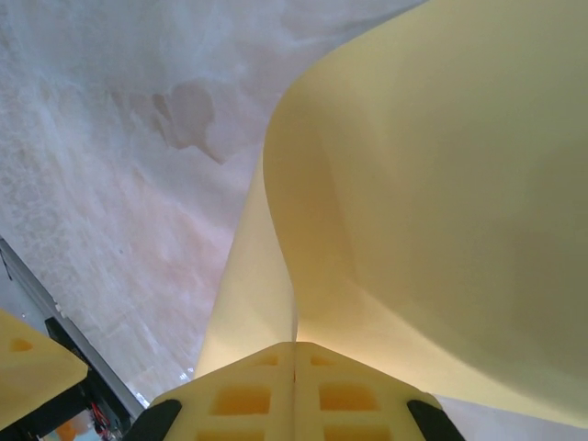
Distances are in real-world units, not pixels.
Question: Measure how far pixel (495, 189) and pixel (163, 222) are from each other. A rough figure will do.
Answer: About 15 centimeters.

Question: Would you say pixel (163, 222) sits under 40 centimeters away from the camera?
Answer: Yes.

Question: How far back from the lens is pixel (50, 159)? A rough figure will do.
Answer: About 26 centimeters.

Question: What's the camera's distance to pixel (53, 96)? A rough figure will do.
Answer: About 21 centimeters.

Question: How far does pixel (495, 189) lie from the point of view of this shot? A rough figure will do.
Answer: About 7 centimeters.

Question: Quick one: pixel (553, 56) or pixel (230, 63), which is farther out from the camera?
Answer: Pixel (230, 63).

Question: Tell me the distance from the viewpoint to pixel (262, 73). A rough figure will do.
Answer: About 10 centimeters.

